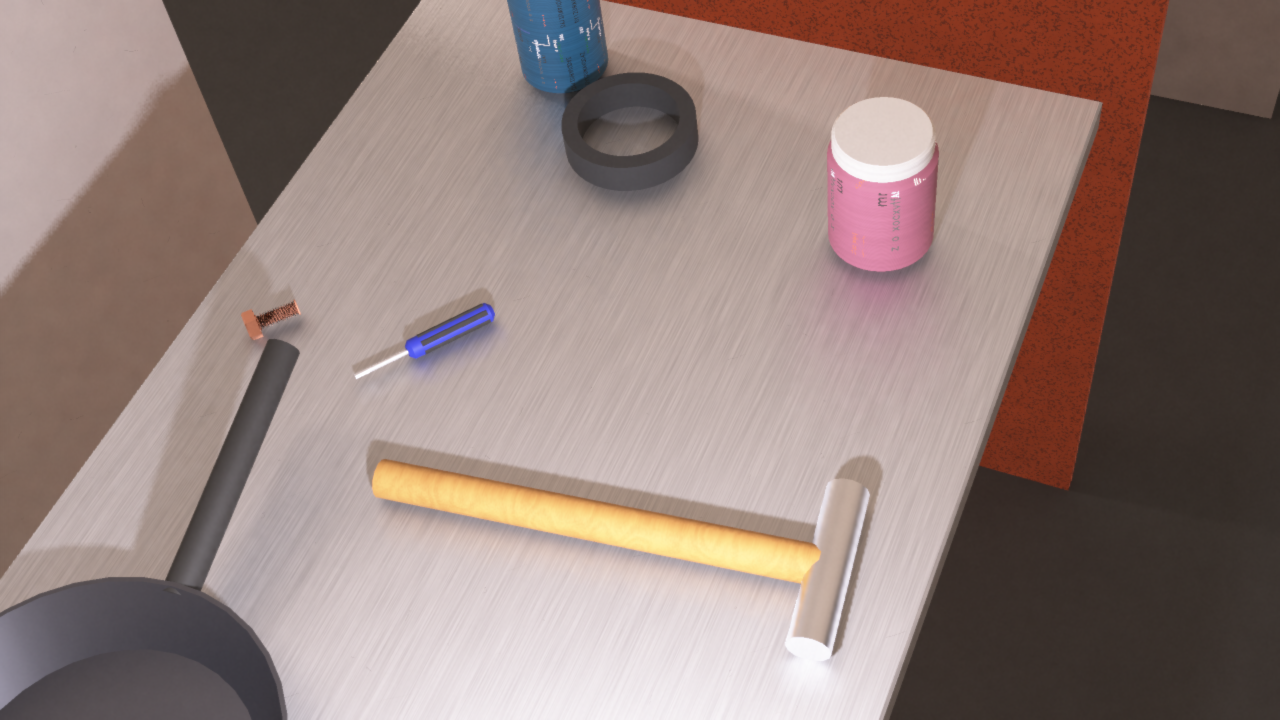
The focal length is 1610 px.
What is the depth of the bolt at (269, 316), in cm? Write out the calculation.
Real size ≈ 3.7 cm
Endpoints: (246, 326), (297, 306)
Size in the image = √((297 − 246)² + (326 − 306)²) = 55 px
Distance from the camera = focal length × real size / size in the image = 1610 × 3.7 / 55 = 108.3 cm
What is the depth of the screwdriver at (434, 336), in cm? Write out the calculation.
Real size ≈ 10.3 cm
Endpoints: (355, 376), (492, 309)
Size in the image = √((492 − 355)² + (376 − 309)²) = 153 px
Distance from the camera = focal length × real size / size in the image = 1610 × 10.3 / 153 = 108.4 cm
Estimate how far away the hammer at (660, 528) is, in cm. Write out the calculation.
Real size ≈ 30.3 cm
Endpoints: (381, 461), (850, 574)
Size in the image = √((850 − 381)² + (574 − 461)²) = 482 px
Distance from the camera = focal length × real size / size in the image = 1610 × 30.3 / 482 = 101.2 cm
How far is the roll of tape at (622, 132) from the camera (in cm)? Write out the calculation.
Real size ≈ 9.8 cm
Endpoints: (563, 140), (696, 123)
Size in the image = √((696 − 563)² + (140 − 123)²) = 134 px
Distance from the camera = focal length × real size / size in the image = 1610 × 9.8 / 134 = 117.7 cm
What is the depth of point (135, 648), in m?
0.978
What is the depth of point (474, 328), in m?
1.101
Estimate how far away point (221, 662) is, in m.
0.957
